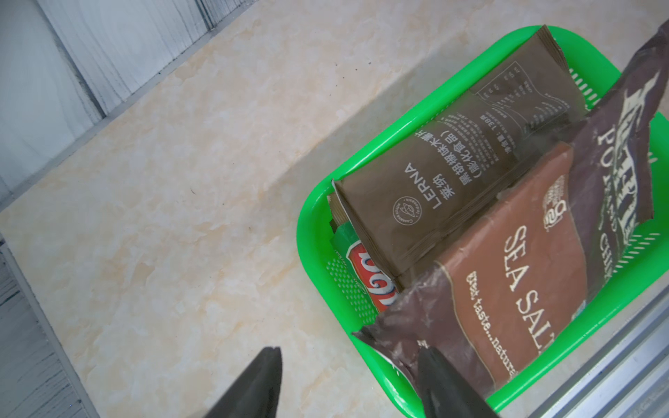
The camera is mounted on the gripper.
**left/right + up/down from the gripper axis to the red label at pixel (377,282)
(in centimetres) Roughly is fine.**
3 cm right, 6 cm down

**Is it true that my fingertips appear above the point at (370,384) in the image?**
yes

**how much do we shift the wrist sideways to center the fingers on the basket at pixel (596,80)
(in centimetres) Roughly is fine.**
27 cm right

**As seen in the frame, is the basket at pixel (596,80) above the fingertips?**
yes

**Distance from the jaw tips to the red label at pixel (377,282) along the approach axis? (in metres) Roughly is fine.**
0.11 m

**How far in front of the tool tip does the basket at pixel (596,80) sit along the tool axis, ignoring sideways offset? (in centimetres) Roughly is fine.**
22 cm

